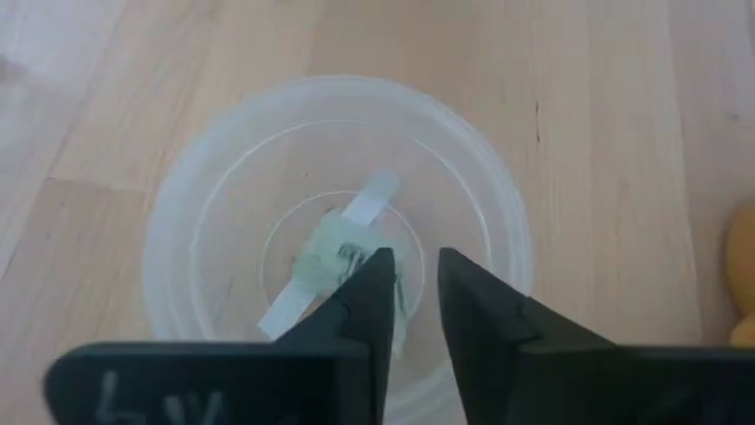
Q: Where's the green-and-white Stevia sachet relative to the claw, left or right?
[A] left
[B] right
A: A
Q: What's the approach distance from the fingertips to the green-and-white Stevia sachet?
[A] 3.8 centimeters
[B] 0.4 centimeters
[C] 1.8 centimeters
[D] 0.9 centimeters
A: A
